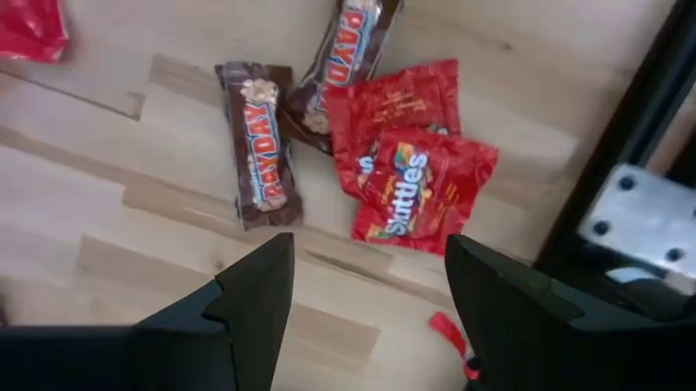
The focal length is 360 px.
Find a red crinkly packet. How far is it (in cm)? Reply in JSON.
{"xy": [431, 174], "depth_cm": 21.4}
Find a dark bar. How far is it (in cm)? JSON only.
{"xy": [663, 80], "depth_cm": 20.3}
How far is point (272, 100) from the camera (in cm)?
20.1
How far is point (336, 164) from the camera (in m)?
0.214
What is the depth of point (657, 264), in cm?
21.5
